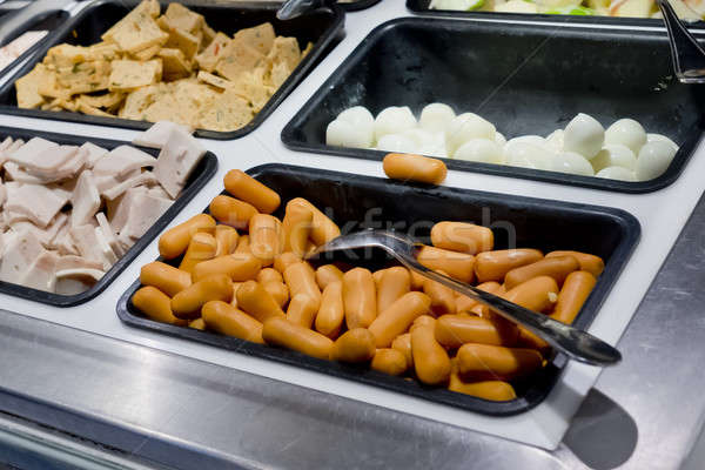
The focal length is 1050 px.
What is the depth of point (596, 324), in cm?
66.9
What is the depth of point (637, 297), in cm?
68.0
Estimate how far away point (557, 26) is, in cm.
98.1
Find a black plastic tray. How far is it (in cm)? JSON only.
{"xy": [410, 214], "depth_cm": 84.3}
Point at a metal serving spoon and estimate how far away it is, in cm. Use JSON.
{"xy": [504, 308], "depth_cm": 66.0}
